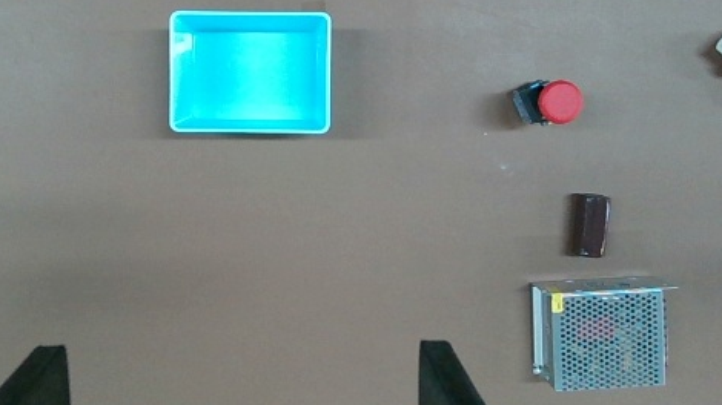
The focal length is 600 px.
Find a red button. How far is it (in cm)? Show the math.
Location: (561, 98)
Edges: (538, 102), (582, 102)
Span in the image = 582 − 538 = 44 px
Real span ≈ 4.0 cm
Depth = focal length × real span / span in the image = 600 × 4.0 / 44 = 54.5 cm
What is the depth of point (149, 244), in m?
0.609
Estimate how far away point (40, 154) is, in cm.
60.6
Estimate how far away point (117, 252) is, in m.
0.610
